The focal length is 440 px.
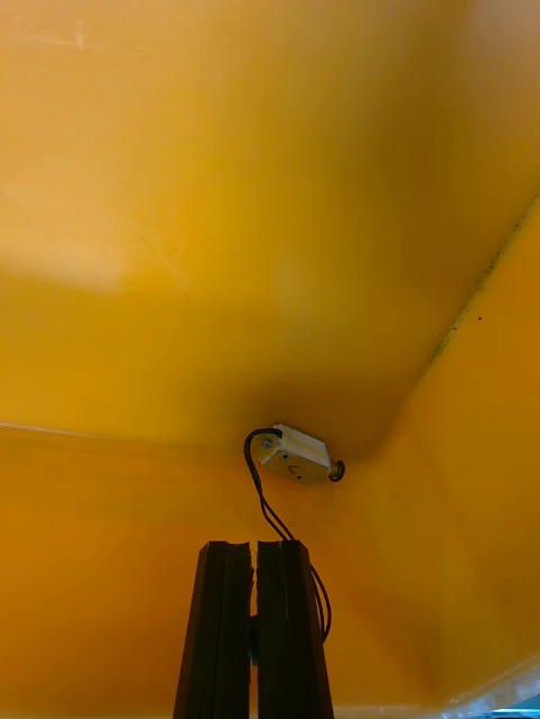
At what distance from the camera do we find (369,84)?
0.256 ft

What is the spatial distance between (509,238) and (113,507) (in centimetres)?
11.9

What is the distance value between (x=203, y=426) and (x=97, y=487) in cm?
3.3

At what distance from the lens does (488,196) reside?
0.092 meters

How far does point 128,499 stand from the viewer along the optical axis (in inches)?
4.77

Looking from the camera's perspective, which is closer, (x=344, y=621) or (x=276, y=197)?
(x=276, y=197)

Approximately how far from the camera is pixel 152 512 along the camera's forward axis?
12.0cm

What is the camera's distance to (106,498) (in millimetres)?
120

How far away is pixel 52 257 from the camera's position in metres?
0.095

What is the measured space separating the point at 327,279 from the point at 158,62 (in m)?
0.054

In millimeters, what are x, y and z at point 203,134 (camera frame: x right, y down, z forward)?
(-10, -40, 82)

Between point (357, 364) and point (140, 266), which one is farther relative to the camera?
point (357, 364)

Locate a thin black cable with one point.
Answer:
(262, 494)

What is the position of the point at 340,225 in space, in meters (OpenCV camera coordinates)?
(0.017, -0.026, 0.095)

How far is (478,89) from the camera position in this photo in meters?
0.080

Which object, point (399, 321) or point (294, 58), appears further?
point (399, 321)

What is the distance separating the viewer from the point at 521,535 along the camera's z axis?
89 millimetres
